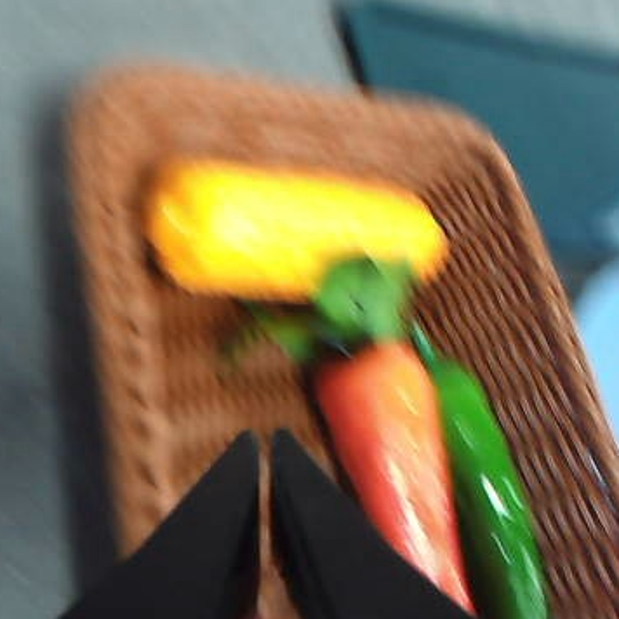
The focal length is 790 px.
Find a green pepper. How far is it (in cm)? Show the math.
Location: (501, 546)
Endpoints: (456, 500), (520, 484)
Span in the image = √((520 - 456)² + (500 - 484)²) = 66 px
Actual span ≈ 2.4 cm
Depth = focal length × actual span / span in the image = 790 × 2.4 / 66 = 28.7 cm
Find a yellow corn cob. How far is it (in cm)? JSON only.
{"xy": [239, 230], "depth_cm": 26.2}
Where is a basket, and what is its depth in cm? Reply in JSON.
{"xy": [498, 312], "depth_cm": 33.2}
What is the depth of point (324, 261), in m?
0.284
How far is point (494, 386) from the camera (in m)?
0.325
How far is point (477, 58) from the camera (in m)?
0.483
